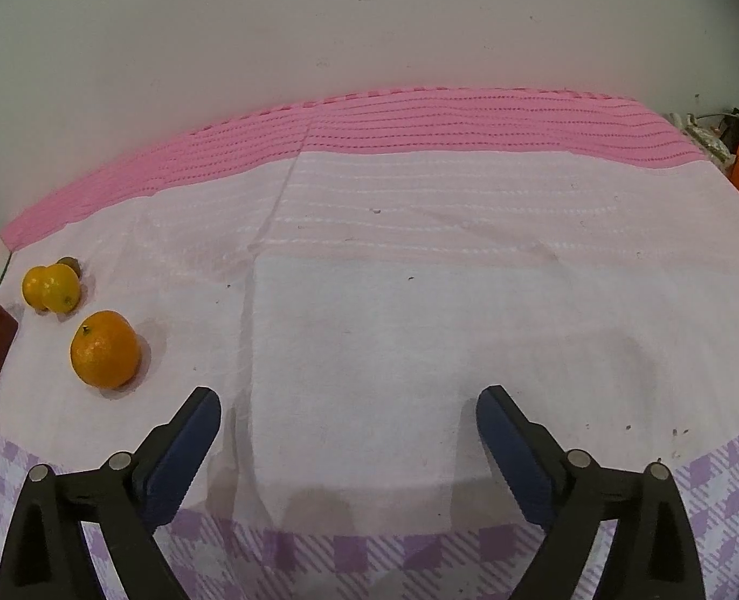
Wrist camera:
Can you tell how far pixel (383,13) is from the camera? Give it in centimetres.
Roughly 25.4 centimetres.
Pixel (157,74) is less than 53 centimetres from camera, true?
Yes.
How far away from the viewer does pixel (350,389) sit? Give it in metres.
Roughly 0.121 metres.
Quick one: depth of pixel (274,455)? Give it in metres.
Roughly 0.107 metres.
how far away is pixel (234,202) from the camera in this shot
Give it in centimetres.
Roughly 20.9 centimetres.
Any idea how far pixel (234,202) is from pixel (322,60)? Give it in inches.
Roughly 8.6 inches.
